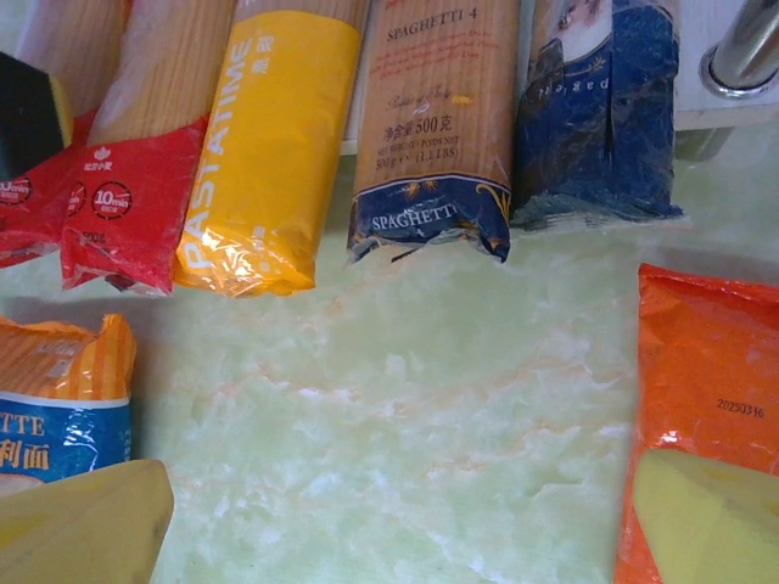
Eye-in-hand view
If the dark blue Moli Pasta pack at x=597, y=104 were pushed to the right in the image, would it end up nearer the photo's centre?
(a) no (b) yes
a

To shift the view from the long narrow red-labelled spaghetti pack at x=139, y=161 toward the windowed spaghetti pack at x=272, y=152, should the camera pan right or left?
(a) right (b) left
a

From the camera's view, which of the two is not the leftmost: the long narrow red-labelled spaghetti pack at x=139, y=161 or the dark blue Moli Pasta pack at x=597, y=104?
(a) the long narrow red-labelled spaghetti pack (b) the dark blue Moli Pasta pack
b

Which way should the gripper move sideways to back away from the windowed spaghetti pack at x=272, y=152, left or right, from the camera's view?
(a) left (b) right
b

